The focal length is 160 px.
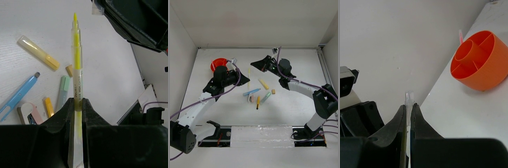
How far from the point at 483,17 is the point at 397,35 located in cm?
35.0

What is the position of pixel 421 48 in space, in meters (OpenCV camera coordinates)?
(-0.012, -0.151, 0.688)

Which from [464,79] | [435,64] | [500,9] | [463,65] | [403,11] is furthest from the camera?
[435,64]

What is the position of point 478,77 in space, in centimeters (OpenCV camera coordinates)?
(12.7, -1.7, 38.2)

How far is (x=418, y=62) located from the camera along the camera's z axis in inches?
27.67

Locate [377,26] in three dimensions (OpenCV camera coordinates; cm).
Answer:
(-18.2, -22.6, 61.6)

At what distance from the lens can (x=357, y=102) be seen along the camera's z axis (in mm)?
242

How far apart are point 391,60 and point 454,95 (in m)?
0.299

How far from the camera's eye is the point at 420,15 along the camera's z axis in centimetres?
64.8

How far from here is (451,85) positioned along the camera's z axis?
2.001 ft

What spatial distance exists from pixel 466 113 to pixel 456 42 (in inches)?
14.35

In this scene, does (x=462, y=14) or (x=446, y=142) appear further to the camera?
(x=462, y=14)

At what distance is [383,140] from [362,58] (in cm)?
62.4

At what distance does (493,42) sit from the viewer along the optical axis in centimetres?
39.7

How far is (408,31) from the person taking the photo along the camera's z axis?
65.4 centimetres

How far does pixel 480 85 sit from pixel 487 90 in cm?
6.0

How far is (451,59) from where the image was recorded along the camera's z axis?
2.295 ft

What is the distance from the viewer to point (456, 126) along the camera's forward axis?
0.486 metres

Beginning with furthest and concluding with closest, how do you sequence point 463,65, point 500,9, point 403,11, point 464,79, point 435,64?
1. point 435,64
2. point 403,11
3. point 500,9
4. point 463,65
5. point 464,79

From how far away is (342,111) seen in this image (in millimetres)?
210

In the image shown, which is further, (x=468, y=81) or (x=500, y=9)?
(x=500, y=9)

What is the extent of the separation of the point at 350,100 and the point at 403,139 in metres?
0.188

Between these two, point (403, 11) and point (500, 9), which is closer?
point (500, 9)
